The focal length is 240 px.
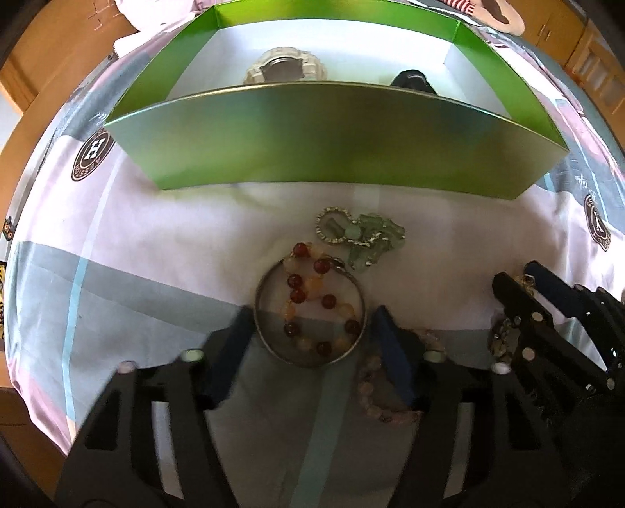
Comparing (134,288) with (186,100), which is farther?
(134,288)

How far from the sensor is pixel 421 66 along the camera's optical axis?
0.634ft

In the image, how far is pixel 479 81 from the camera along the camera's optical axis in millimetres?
147

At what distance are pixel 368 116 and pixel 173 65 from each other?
0.510 feet

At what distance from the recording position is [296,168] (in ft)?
0.422

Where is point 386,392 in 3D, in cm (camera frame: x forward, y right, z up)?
(10.6, 3.9, -7.6)

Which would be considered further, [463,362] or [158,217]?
[158,217]

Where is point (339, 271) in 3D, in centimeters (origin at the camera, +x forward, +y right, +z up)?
(12.6, 1.4, -1.2)

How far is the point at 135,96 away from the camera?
0.092 metres

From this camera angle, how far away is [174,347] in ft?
0.371

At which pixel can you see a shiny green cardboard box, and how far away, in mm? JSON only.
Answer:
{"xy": [313, 149], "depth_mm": 113}

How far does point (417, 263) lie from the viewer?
0.127 m

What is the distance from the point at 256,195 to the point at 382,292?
0.091 metres

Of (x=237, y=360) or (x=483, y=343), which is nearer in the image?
(x=237, y=360)

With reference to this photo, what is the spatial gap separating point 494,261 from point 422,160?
0.084 m

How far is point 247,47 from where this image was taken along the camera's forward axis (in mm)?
195

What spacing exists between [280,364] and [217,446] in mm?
69

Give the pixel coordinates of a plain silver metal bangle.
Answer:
(263,313)

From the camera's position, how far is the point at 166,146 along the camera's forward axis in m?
0.102
